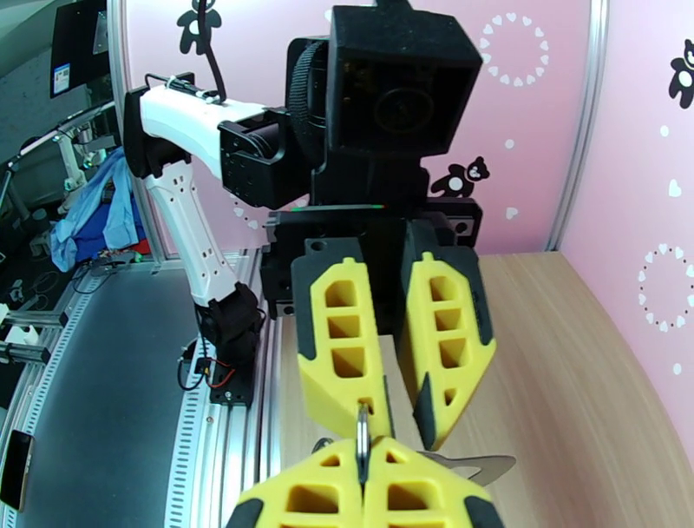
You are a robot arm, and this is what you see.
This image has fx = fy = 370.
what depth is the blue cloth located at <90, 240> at approximately 76.6 cm
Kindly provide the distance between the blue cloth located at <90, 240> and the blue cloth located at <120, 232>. approximately 9.6 cm
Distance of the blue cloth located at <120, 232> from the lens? approximately 80.4 cm
